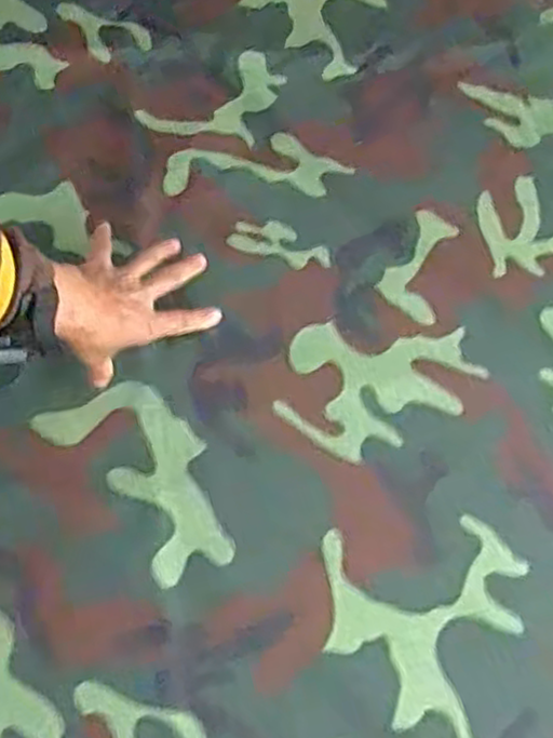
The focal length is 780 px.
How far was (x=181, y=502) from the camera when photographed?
0.67m

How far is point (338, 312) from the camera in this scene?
73.1 cm

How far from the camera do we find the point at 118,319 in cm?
55.7

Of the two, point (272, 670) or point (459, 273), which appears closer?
point (272, 670)

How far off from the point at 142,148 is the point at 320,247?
18.9 cm

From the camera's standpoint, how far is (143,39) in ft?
2.35

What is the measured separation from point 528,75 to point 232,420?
478mm

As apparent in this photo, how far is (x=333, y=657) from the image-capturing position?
0.68 meters

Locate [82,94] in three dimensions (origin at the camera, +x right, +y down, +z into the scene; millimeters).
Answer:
(-180, -257, 690)

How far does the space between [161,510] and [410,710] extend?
0.756ft

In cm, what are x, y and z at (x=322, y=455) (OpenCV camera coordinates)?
(3.3, 6.5, 70.5)

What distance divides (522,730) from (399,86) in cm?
55.1

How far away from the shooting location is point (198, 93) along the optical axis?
0.72 m

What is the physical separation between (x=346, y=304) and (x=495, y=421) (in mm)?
159

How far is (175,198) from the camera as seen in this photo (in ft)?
2.33

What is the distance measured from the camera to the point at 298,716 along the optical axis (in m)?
0.66

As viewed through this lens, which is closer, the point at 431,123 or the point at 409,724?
the point at 409,724

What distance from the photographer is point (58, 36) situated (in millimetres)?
692

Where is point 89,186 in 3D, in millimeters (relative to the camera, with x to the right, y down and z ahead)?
(-169, -165, 681)

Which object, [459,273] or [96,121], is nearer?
[96,121]

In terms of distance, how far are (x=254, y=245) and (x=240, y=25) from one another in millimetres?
229
